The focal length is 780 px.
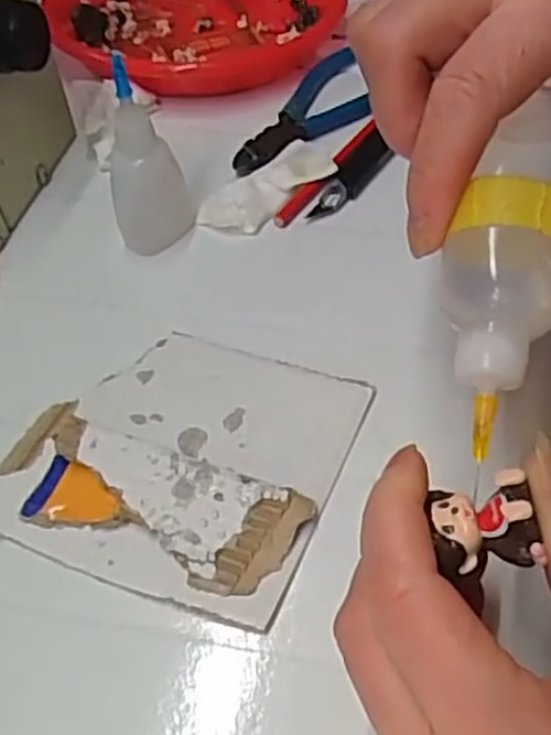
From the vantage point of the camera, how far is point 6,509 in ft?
0.941

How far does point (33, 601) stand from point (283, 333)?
13.9cm

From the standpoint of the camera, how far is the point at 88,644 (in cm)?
25.9

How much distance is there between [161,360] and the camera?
325 millimetres

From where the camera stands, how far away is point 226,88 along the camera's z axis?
0.434 meters

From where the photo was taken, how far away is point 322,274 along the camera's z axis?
353mm

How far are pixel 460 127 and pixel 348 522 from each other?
0.463ft

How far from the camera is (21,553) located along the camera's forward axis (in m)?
0.278

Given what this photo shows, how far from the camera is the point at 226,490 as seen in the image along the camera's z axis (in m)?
0.279

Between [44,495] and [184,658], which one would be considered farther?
[44,495]

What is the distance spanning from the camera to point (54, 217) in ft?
1.277

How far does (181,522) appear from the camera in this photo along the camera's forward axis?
0.273 metres

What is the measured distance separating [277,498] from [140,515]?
47 mm

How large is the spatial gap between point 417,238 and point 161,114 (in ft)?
0.831

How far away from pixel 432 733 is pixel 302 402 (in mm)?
150

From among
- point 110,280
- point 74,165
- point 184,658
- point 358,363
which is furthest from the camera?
point 74,165

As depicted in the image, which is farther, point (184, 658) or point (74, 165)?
point (74, 165)

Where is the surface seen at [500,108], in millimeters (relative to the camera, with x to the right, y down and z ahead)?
(61, -70, 203)

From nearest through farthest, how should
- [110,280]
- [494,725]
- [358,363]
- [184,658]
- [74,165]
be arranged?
[494,725] < [184,658] < [358,363] < [110,280] < [74,165]

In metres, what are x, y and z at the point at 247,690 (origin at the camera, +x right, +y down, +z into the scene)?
(-0.008, 0.099, 0.245)

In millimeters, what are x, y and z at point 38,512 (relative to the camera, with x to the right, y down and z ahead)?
(-82, 51, 285)
